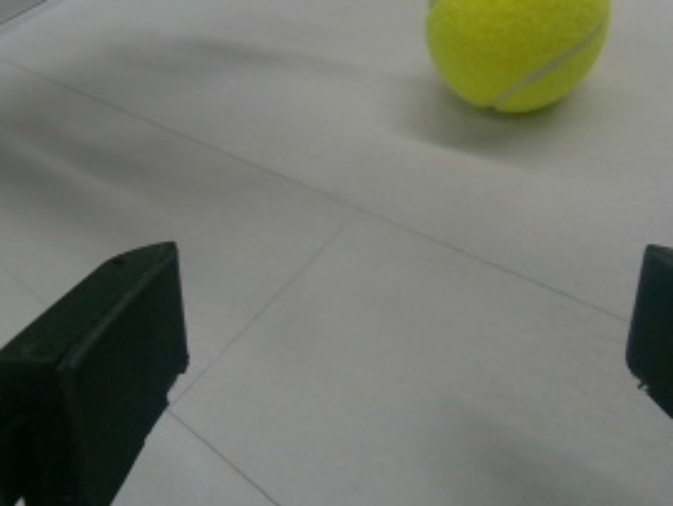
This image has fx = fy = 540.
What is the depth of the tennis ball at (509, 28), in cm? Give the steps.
True span ≈ 6.2 cm
Endpoints: (427, 28), (606, 28)
Span in the image = 606 − 427 = 179 px
Distance from the camera = focal length × true span / span in the image = 540 × 6.2 / 179 = 18.7 cm
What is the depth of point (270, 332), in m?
0.169
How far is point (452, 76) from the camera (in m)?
0.203
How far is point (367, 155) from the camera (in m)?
0.220
